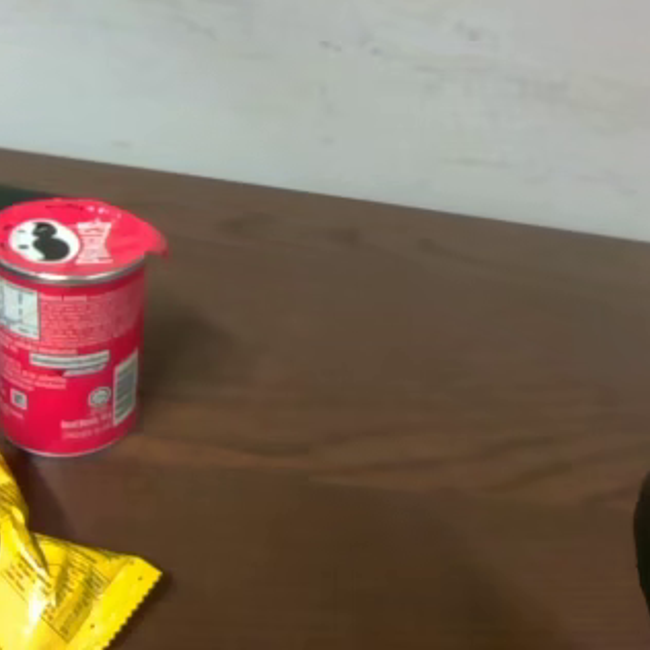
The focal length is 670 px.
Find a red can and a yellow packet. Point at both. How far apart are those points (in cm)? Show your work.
Red can: pixel (68, 247), depth ~ 28.5 cm
Yellow packet: pixel (68, 589), depth ~ 23.6 cm
Gap across the image ~ 12.5 cm
Depth gap = 28.5 - 23.6 = 4.9 cm
Straight-line distance = sqrt(gap across the image**2 + depth gap**2) = sqrt(12.5**2 + 4.9**2) = 13.4 cm
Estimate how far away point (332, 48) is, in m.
0.567
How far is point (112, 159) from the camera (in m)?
0.609
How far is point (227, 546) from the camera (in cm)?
28.3
